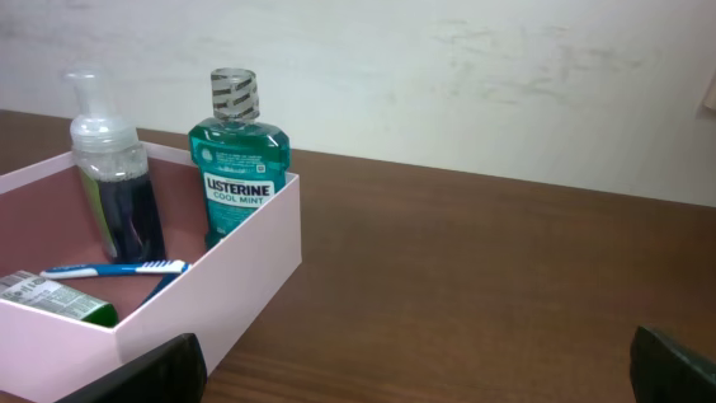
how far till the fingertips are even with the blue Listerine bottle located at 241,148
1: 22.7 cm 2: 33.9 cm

1

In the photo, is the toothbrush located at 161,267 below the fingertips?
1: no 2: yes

1

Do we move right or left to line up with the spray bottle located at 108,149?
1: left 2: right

1

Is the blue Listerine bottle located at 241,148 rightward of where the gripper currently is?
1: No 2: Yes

1

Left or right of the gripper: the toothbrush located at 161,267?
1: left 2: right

1

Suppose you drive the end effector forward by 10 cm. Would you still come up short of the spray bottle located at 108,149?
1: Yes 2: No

1

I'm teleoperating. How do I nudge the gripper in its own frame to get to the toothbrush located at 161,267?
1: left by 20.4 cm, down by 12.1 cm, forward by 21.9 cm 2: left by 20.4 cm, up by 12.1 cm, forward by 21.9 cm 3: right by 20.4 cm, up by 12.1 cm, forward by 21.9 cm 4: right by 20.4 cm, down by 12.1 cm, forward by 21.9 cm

1

